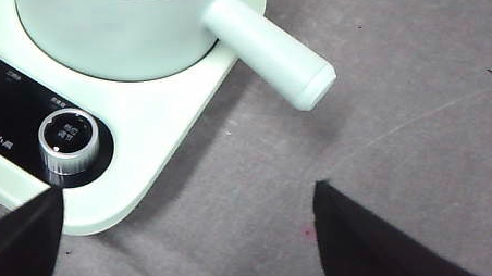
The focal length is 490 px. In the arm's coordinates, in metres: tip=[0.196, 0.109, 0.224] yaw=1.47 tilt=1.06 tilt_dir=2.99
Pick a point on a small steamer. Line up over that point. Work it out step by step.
Small steamer: at (114, 23)
Spot straight below the gripper: below the picture
Gap right in the picture ≈ -0.034 m
Gap up in the picture ≈ 0.147 m
Picture right, in the arm's axes = (cos(yaw), sin(yaw)) = (cos(1.47), sin(1.47)) = (0.101, 0.995)
Picture up, in the arm's axes = (-sin(yaw), cos(yaw)) = (-0.995, 0.101)
Move = gap right × picture right + gap up × picture up = -0.034 × (0.101, 0.995) + 0.147 × (-0.995, 0.101) = (-0.150, -0.019) m
New position = tip + move = (0.196, 0.109) + (-0.150, -0.019) = (0.046, 0.090) m
Length of the move = √((-0.150)² + (-0.019)²) = 0.151 m
Lined up before the move (within 0.02 m)? 0.151 ≥ 0.02, so no
